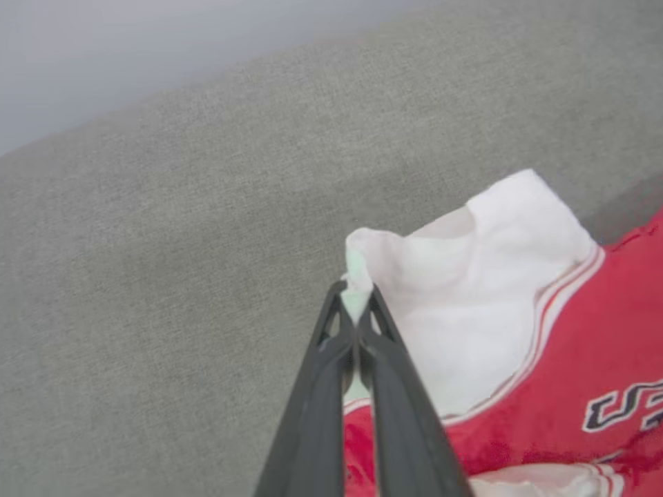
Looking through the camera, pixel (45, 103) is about 36.6 cm away.
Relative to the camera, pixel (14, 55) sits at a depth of 32.4 cm.
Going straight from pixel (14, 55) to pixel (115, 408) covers 34.6 cm.
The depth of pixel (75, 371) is 24.2 cm.
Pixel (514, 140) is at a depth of 24.8 cm.
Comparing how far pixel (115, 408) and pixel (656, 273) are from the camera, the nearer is pixel (656, 273).
